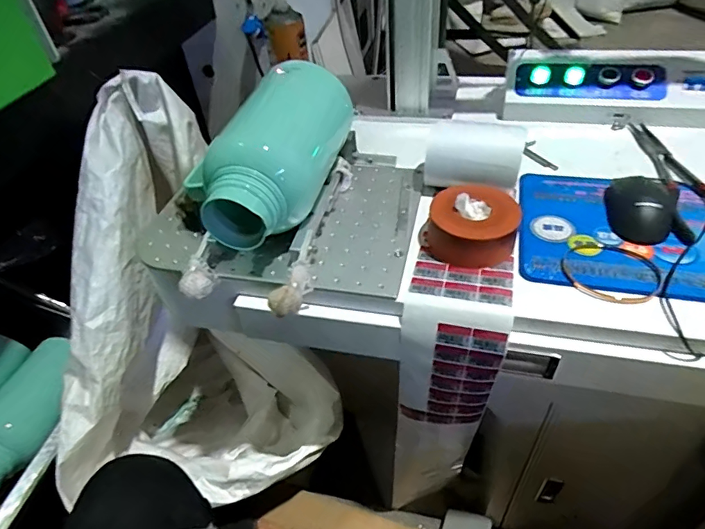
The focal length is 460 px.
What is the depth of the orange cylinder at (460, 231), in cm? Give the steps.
Endpoints: (426, 225), (519, 224)
Real size ≈ 10.7 cm
Size in the image = √((519 - 426)² + (225 - 224)²) = 93 px
Depth = focal length · real size / size in the image = 460 · 10.7 / 93 = 52.9 cm
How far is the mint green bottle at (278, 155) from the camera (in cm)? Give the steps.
Endpoints: (338, 79), (211, 237)
Real size ≈ 24.0 cm
Size in the image = √((338 - 211)² + (237 - 79)²) = 203 px
Depth = focal length · real size / size in the image = 460 · 24.0 / 203 = 54.4 cm
